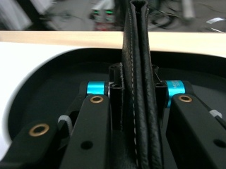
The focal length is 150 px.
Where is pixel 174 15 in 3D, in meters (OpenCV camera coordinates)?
(0.548, -0.611, 1.330)

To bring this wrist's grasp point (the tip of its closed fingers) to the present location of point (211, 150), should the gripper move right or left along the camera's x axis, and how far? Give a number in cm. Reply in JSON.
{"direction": "right", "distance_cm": 1.7}

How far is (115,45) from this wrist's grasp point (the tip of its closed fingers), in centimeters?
17.5

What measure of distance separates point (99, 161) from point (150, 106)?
0.036 metres

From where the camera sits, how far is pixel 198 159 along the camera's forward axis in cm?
5.1

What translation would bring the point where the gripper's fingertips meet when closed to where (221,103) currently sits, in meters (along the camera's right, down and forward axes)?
(0.098, 0.014, 0.041)

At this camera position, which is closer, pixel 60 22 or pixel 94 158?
pixel 94 158

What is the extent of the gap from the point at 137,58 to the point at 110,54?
0.134m

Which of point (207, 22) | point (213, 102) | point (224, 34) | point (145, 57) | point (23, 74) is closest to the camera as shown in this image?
point (145, 57)

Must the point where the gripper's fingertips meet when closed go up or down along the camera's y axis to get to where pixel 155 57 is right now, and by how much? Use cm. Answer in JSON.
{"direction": "up", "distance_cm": 4.0}

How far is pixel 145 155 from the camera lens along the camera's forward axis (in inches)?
2.35

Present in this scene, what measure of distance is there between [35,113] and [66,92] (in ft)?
0.161

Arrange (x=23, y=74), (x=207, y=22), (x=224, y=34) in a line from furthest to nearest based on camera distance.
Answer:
1. (x=207, y=22)
2. (x=23, y=74)
3. (x=224, y=34)

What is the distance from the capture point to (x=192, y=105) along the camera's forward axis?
6.9 cm

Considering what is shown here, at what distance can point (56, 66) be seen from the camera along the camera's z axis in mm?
243

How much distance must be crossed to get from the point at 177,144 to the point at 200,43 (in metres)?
0.209

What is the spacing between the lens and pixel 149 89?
0.247ft

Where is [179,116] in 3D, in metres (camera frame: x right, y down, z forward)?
(0.030, 0.014, 0.066)

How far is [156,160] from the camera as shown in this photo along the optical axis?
5.9 centimetres

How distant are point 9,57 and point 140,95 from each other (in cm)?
35.3

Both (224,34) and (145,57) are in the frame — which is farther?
(224,34)

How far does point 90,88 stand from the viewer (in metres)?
0.098

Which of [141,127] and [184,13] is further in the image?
[184,13]

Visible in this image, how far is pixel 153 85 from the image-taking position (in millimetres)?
78

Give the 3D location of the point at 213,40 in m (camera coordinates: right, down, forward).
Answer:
(0.154, -0.068, 0.226)

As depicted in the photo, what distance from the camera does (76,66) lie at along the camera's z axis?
244 millimetres

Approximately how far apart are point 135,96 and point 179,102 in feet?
0.070
